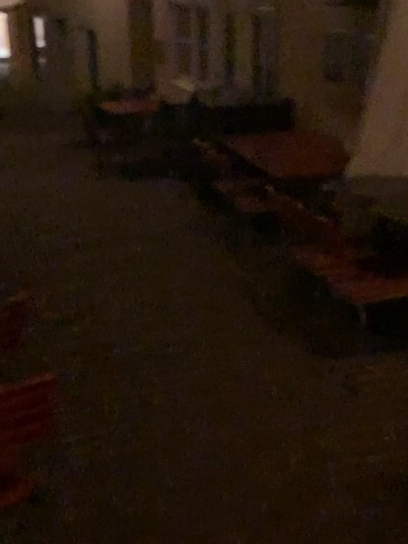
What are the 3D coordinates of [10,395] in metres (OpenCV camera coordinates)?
(-0.45, 0.29, 1.92)

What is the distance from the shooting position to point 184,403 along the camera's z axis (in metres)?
3.50

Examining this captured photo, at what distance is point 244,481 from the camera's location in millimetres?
2856

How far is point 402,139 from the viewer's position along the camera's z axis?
442 centimetres

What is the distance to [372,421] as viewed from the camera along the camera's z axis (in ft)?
10.6

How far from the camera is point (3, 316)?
97.3 inches

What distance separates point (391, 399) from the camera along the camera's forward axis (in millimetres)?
3407

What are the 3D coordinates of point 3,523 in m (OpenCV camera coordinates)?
(-0.63, 0.79, 2.59)

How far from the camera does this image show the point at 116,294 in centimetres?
494

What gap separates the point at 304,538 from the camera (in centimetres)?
251

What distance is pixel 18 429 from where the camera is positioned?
77.3 inches

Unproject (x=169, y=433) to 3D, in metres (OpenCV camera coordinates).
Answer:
(-0.14, 0.64, 3.24)
